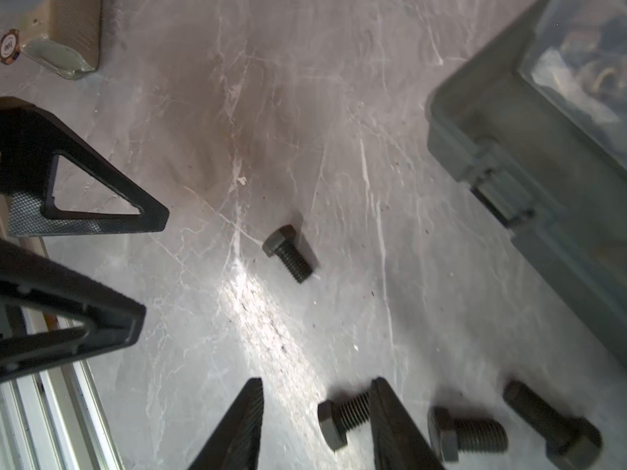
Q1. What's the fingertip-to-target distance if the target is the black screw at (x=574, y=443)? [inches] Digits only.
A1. 4.7

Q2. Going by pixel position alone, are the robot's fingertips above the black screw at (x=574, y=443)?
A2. yes

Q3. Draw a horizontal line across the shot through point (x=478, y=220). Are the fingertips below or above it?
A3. below

